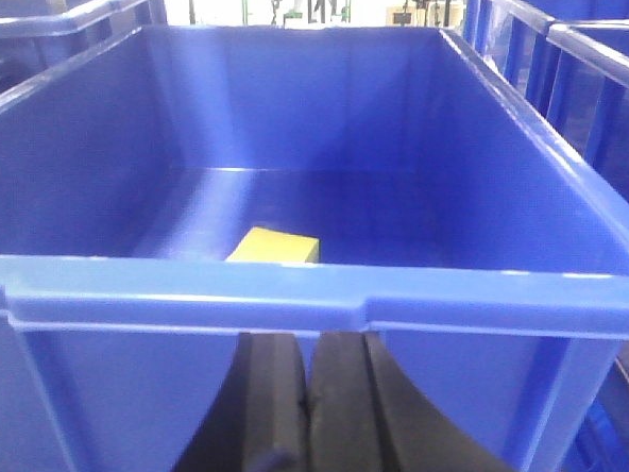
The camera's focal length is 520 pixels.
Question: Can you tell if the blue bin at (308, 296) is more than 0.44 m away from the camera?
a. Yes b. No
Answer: b

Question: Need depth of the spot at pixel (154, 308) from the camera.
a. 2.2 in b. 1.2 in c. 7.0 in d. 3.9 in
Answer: c

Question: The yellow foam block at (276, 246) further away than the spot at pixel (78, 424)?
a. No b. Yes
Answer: b

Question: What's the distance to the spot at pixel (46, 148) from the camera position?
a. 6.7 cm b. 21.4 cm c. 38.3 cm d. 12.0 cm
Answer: c

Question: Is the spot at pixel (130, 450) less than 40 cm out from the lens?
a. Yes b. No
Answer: a

